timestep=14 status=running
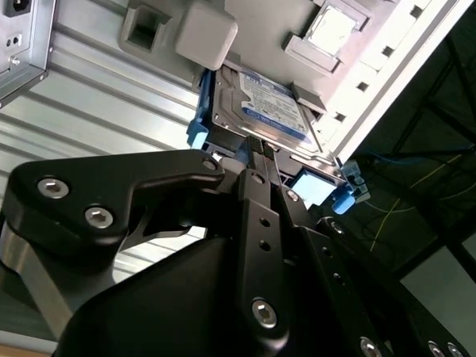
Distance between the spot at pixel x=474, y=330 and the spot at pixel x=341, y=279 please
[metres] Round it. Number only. 1.8
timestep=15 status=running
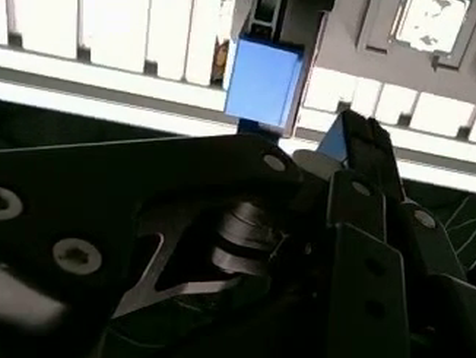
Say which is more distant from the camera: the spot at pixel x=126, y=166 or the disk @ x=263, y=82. disk @ x=263, y=82
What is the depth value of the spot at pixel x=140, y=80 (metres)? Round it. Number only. 0.4
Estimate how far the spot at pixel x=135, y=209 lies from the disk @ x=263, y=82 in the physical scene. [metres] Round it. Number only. 0.1
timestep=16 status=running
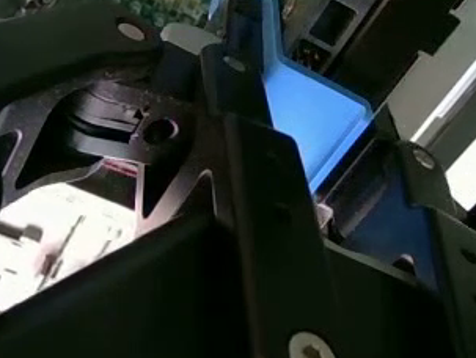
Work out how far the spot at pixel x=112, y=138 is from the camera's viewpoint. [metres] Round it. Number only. 0.1
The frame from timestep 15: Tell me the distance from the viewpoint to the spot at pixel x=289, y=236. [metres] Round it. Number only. 0.1
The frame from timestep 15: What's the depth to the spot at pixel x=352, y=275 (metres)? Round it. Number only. 0.1
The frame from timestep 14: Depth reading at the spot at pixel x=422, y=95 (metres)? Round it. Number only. 1.2
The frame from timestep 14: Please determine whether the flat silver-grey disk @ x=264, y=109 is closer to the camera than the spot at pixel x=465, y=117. Yes
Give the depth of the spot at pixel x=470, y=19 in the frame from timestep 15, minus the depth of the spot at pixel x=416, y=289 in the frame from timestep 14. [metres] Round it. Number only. -1.4
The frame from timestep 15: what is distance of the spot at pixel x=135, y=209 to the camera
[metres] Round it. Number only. 0.1
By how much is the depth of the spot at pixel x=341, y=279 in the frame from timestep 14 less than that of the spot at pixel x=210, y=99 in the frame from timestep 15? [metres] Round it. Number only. 0.3
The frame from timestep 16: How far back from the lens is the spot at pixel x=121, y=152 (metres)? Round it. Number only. 0.1
